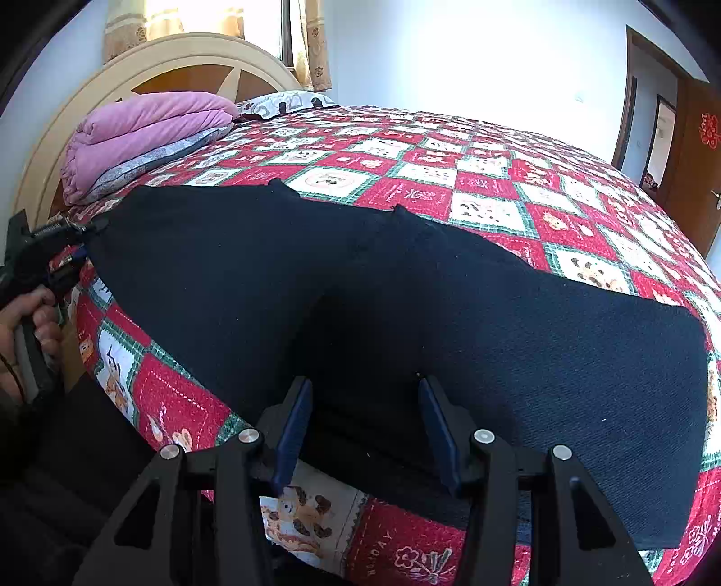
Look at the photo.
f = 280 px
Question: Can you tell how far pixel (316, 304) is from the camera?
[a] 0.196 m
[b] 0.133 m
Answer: b

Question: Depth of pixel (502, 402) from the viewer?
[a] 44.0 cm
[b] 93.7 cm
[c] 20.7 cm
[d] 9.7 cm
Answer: d

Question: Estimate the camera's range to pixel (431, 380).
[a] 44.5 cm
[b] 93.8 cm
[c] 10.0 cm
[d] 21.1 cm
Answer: c

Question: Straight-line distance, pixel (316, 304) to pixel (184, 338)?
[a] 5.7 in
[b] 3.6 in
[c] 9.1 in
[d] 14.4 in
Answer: b

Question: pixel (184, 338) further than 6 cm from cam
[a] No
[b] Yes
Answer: b

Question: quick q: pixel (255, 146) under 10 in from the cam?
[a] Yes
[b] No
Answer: b

